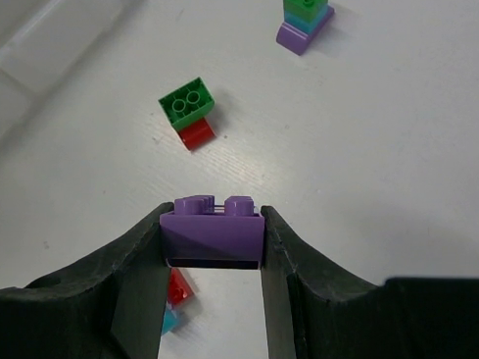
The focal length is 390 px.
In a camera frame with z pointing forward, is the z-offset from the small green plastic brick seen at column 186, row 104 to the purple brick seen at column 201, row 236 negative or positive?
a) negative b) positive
a) negative
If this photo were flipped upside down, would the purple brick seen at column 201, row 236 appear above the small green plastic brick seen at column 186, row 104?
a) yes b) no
a) yes
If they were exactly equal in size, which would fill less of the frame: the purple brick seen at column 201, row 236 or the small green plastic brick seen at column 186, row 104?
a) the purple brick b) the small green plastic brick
b) the small green plastic brick
